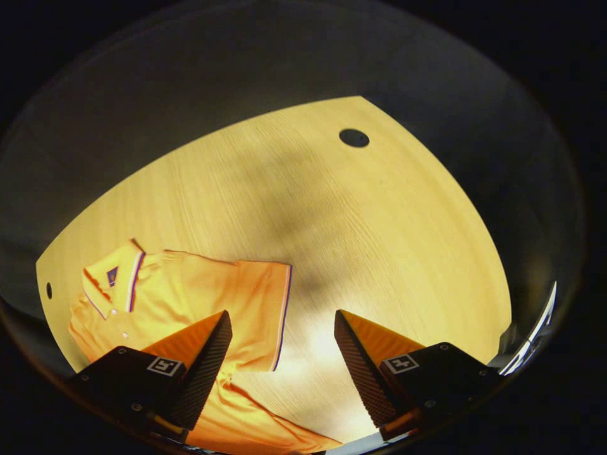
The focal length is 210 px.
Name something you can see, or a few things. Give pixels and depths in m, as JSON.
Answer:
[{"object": "light wooden table", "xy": [377, 221], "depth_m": 0.260}]

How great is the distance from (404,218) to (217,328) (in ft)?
0.876

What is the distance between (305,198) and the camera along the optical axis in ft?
0.886

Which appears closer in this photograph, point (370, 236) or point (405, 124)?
point (370, 236)

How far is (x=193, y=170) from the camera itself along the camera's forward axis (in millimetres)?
289

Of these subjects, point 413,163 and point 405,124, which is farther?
point 405,124

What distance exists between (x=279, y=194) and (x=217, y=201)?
0.089 metres

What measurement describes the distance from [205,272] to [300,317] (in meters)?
0.132

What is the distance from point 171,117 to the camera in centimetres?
22.8

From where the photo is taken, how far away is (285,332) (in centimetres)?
20.5

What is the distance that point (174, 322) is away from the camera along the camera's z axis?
0.199 metres

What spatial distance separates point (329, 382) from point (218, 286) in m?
0.198

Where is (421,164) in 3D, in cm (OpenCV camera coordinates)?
(21.5, -12.7, 30.5)

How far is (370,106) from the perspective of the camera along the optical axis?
36.3cm

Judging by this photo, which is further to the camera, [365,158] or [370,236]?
[365,158]

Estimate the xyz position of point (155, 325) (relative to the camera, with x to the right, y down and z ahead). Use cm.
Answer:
(-19.5, 15.2, 18.9)

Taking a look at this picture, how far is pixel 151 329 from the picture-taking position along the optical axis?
0.609 ft

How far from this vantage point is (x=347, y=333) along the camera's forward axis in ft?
0.352
